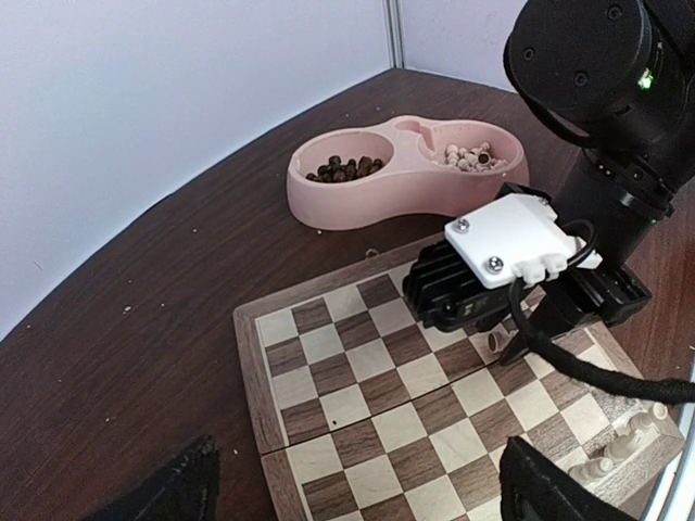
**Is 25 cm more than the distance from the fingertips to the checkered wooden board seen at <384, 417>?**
Yep

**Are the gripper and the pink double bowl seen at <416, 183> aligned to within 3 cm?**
Nope

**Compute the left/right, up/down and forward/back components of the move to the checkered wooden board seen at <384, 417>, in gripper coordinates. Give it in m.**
right by 0.016; down by 0.104; forward by 0.115

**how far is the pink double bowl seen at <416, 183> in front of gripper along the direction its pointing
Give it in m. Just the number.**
0.332

